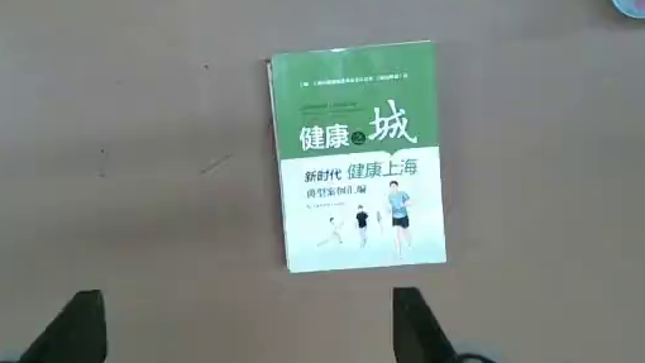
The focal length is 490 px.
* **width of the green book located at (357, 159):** 0.176 metres.
